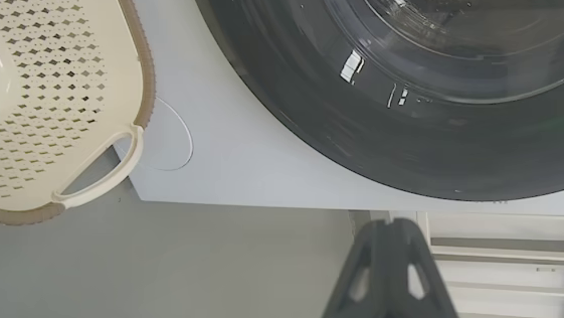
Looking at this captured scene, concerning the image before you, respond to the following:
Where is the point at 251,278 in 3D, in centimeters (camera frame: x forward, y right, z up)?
(95.0, -5.1, -22.0)

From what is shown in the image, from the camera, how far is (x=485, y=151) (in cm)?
40.5

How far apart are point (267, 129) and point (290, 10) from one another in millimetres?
145

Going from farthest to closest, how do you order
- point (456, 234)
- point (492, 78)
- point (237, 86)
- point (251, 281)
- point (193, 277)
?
point (456, 234), point (251, 281), point (193, 277), point (237, 86), point (492, 78)

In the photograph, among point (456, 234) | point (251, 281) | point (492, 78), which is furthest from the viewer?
point (456, 234)

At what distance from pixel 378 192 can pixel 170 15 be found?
26.2cm

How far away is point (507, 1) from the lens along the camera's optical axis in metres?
0.39

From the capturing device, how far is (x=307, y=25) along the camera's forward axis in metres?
0.41

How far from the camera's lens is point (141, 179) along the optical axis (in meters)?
0.62

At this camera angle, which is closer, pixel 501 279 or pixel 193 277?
pixel 193 277

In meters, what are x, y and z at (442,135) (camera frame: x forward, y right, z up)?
(0.417, 0.141, 0.020)

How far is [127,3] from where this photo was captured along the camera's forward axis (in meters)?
0.46

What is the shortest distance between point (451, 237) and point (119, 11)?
1.35 meters

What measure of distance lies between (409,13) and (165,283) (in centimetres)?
49.9

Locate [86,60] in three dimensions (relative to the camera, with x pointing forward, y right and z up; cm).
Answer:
(49.6, -17.3, 9.0)

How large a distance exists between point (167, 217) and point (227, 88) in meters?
0.29

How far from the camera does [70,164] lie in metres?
0.45

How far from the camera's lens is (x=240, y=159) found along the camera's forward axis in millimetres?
549

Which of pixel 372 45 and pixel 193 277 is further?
pixel 193 277

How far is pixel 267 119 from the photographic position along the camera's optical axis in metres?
0.51

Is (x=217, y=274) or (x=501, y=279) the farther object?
(x=501, y=279)

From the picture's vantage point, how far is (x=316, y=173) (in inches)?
20.69

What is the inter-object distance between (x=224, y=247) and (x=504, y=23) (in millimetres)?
608
